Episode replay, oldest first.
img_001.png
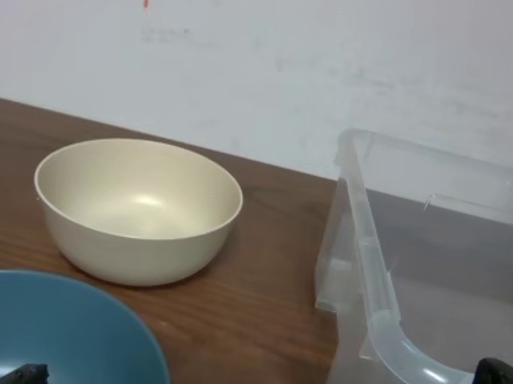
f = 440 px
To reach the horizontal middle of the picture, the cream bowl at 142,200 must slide right.
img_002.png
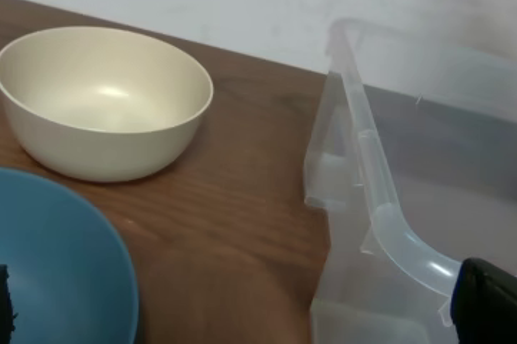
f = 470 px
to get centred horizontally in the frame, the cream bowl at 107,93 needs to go right.
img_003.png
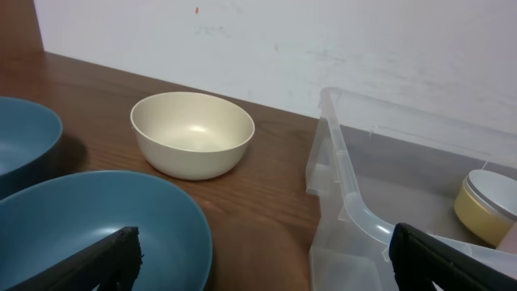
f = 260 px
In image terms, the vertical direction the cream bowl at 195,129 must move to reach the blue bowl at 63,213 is down.
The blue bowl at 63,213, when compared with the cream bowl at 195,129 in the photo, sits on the left.
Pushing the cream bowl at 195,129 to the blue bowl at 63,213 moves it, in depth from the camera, closer
